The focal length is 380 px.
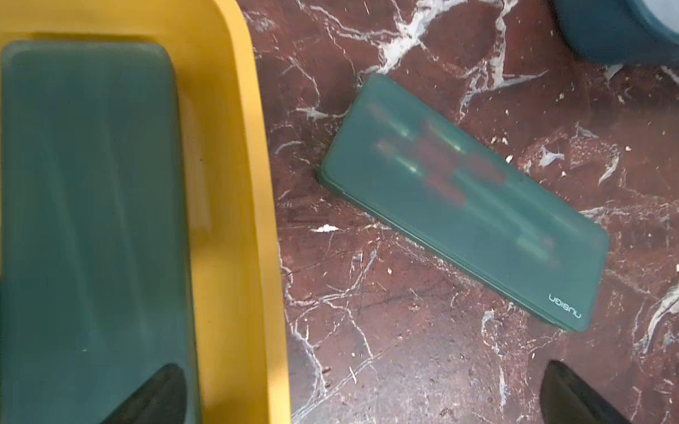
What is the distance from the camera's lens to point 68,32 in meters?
0.19

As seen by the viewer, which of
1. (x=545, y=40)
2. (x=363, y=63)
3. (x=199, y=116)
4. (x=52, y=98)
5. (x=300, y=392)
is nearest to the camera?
(x=52, y=98)

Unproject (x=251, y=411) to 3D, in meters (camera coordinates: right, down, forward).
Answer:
(-0.034, 0.073, 0.163)

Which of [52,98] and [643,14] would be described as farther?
[643,14]

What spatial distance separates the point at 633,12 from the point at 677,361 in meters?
0.25

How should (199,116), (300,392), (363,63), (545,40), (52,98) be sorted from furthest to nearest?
(545,40) → (363,63) → (300,392) → (199,116) → (52,98)

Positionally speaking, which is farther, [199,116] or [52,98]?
[199,116]

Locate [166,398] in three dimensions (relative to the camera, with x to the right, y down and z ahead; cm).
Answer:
(-3.9, 3.9, 9.4)

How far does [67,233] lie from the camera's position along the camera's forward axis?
170 mm

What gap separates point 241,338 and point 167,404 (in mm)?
79

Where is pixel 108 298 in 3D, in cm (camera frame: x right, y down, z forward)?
(-9.7, 3.3, 17.3)

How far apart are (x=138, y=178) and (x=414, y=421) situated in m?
0.20

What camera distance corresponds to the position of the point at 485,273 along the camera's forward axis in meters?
0.23

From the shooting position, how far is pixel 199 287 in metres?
0.21

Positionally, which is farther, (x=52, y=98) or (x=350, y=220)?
(x=350, y=220)

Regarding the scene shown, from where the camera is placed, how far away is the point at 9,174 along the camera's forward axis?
16.6 centimetres

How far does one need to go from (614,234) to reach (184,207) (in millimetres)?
309

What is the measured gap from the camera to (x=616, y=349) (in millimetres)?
281

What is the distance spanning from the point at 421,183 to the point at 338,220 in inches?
2.17

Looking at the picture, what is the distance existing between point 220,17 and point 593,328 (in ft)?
1.01

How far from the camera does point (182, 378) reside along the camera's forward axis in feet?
0.34

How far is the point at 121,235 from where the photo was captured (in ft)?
0.57

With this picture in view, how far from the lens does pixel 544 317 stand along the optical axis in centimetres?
24.3
